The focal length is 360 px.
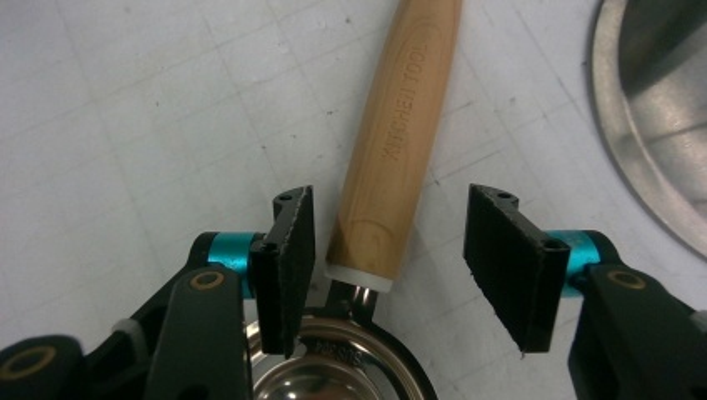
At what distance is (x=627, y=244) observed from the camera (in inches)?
4.50

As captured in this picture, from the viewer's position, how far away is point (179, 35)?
0.427 feet

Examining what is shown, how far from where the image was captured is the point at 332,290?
0.106 meters

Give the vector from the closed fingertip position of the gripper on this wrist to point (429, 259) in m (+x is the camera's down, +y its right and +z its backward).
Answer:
(0.012, 0.015, -0.003)

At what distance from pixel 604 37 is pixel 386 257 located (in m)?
0.109

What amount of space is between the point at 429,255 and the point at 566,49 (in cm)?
8.7

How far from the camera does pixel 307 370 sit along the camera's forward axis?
0.101 m

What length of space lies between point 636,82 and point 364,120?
0.300 ft

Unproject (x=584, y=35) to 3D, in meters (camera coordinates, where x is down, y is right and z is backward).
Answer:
(-0.057, 0.081, -0.126)

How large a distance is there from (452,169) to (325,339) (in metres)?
0.066

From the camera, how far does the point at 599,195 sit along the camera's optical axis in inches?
4.61

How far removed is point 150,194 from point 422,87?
0.095 m

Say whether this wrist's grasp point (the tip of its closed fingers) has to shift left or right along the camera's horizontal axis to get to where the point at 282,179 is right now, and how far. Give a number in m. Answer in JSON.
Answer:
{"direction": "left", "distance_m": 0.032}

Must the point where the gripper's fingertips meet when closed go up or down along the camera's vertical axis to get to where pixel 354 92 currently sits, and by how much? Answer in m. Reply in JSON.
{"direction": "up", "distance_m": 0.043}

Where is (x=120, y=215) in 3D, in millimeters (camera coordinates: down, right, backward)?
(5, -78, -120)

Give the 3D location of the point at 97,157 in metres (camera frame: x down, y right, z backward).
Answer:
(-0.014, -0.088, -0.124)

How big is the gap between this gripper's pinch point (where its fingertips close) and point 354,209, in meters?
0.014

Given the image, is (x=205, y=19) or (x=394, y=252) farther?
(x=205, y=19)

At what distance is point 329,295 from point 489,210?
2.06 inches

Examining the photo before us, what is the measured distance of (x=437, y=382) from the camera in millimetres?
110

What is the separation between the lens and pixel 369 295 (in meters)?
0.105

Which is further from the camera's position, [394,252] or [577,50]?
[577,50]

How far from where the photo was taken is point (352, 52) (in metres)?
0.127

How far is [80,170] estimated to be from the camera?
12.3 centimetres
